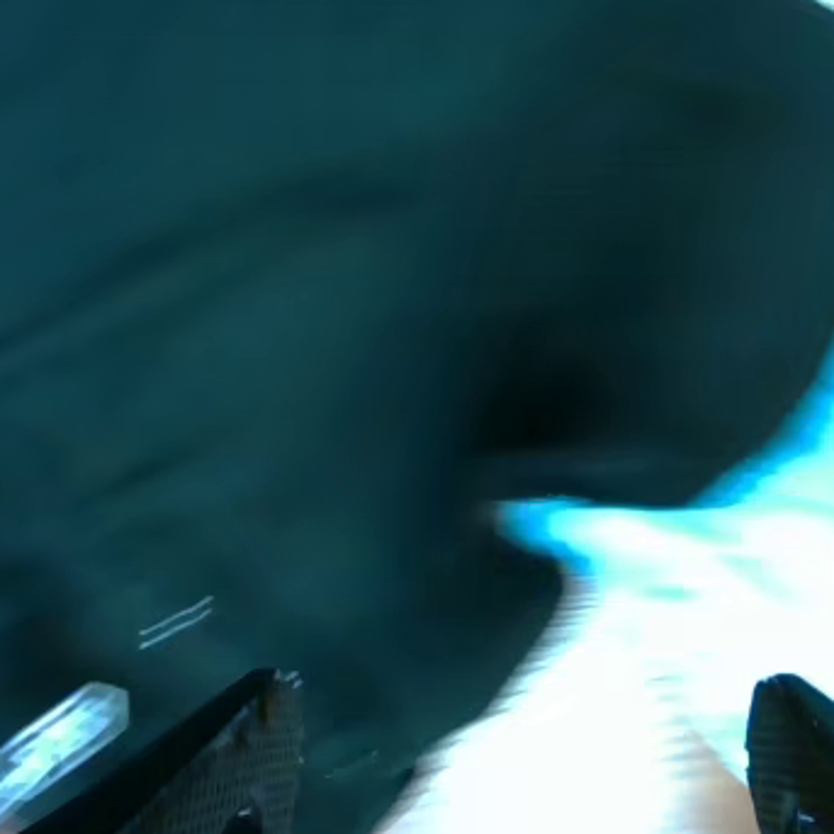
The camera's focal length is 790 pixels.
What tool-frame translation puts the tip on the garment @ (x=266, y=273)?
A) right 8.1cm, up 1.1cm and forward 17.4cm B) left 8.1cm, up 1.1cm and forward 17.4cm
B)
